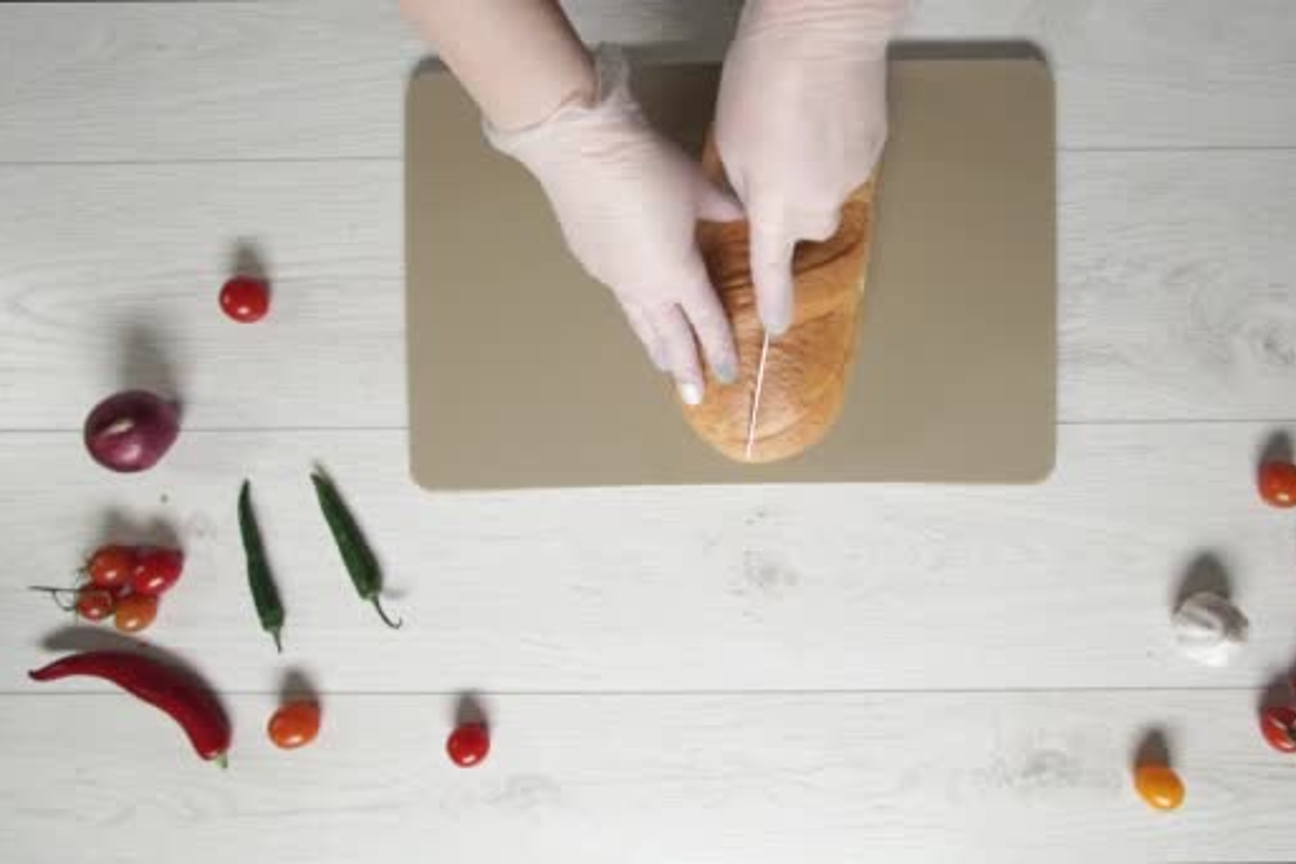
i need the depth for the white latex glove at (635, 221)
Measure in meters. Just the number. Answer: 0.706
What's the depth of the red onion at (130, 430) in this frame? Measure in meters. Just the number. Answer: 0.772
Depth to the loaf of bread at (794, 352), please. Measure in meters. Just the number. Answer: 0.747
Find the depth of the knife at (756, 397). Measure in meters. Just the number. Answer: 0.745
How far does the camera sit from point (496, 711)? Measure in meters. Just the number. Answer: 0.810
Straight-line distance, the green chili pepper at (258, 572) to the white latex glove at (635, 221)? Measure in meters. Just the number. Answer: 0.329
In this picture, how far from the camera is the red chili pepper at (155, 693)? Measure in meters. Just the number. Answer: 0.792
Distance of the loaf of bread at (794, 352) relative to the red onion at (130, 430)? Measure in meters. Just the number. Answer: 0.402
